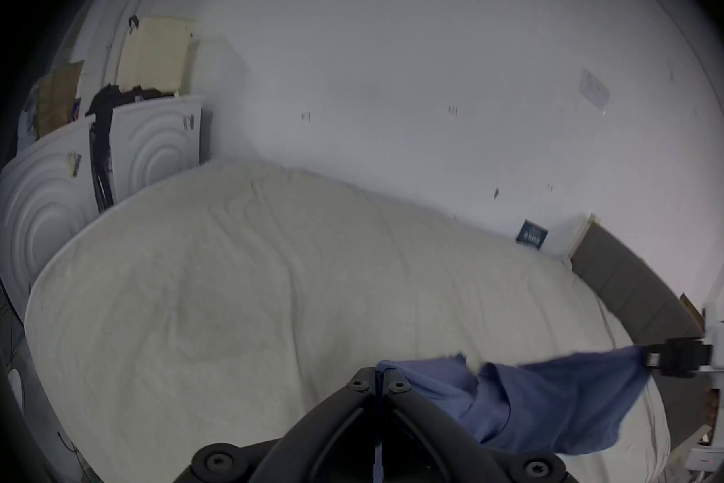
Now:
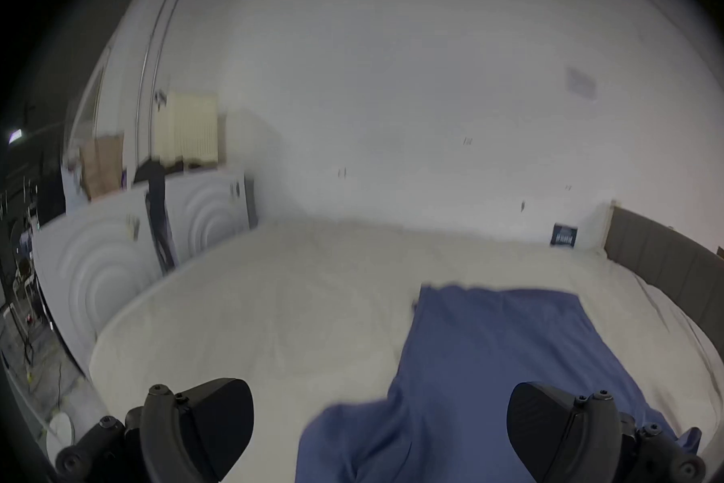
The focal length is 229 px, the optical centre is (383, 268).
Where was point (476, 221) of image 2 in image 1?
[441, 198]
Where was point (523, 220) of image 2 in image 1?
[493, 208]
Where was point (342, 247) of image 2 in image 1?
[281, 200]
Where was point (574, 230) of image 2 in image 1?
[544, 233]
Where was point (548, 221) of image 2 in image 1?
[519, 216]
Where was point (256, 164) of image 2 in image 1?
[218, 95]
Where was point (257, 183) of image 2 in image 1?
[216, 116]
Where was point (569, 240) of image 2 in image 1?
[536, 241]
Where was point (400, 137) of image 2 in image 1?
[379, 89]
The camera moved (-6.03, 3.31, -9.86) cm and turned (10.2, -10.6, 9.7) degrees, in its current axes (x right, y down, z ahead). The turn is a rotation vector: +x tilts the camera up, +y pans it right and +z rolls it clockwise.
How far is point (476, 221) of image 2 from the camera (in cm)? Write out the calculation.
Match in image 1: (441, 198)
Lens distortion: small
Without the rotation = (441, 198) rotated by (-10.2, 10.6, -9.7) degrees = (475, 225)
Shift in y = 225 - 221 = 4 px, too small to triangulate
Depth by eye ≈ 113.0 cm
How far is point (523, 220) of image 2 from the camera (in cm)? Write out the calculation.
Match in image 1: (493, 208)
Lens distortion: too large to triangulate
Depth by eye ≈ 107.0 cm
